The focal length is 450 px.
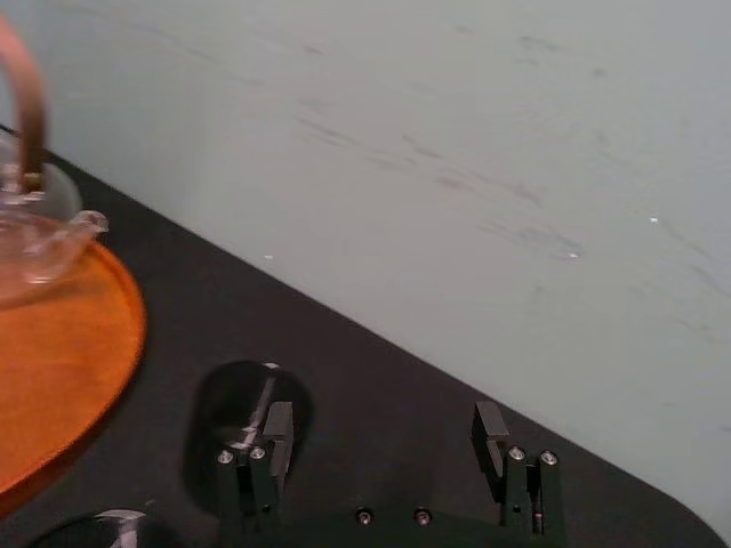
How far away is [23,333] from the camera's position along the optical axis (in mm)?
298

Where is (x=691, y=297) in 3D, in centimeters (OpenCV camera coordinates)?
(26.0, 1.3, 35.8)

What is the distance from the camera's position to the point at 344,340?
43.2cm

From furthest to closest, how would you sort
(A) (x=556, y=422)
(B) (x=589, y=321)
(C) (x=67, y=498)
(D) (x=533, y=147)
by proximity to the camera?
(A) (x=556, y=422)
(B) (x=589, y=321)
(D) (x=533, y=147)
(C) (x=67, y=498)

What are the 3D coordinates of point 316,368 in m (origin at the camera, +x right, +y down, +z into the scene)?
(-0.044, 0.074, 0.383)

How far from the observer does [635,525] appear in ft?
1.194

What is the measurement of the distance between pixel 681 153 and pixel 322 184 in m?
0.296

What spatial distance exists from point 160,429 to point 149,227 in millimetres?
272

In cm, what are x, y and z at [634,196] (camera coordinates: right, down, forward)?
(20.8, -6.6, 34.8)

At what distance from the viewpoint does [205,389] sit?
25.1 cm

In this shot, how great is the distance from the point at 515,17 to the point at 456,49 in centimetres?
4.8

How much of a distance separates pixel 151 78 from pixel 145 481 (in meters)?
0.405

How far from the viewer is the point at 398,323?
1.508 feet

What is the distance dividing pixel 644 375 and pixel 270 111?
0.420 meters

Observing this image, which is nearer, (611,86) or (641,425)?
(611,86)

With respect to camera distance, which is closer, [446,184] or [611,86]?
[611,86]

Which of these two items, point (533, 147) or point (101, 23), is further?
point (101, 23)

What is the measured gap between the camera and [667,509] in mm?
395

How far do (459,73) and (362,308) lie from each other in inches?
9.36

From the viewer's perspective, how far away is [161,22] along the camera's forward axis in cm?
44.2

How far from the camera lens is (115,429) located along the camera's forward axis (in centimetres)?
26.8

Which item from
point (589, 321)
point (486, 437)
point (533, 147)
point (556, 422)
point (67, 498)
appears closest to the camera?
point (486, 437)

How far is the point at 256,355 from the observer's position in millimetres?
369
